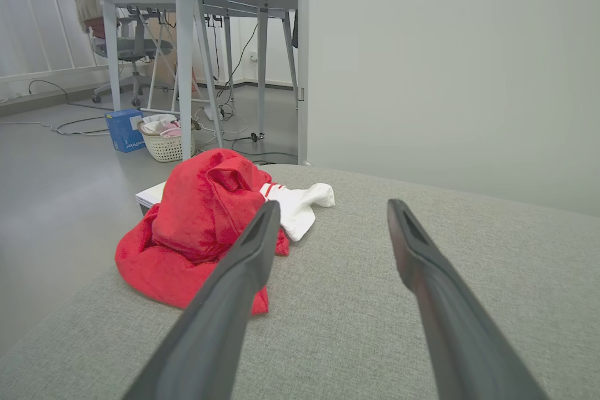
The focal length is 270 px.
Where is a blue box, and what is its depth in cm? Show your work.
Position in the image: (121, 120)
Endpoints: (123, 110), (130, 151)
Size in the image = sqrt((130 - 123)**2 + (151 - 110)**2) = 42 px
Actual size ~ 21.5 cm
Depth = focal length * actual size / size in the image = 270 * 21.5 / 42 = 138.2 cm
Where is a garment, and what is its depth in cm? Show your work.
Position in the image: (173, 248)
Endpoints: (140, 291), (241, 155)
Size in the image = sqrt((241 - 140)**2 + (291 - 155)**2) = 169 px
Actual size ~ 16.0 cm
Depth = focal length * actual size / size in the image = 270 * 16.0 / 169 = 25.6 cm
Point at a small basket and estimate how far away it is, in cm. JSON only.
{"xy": [163, 146], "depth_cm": 128.4}
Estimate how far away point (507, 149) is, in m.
0.600
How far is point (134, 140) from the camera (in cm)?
143.4
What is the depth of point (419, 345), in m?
0.218
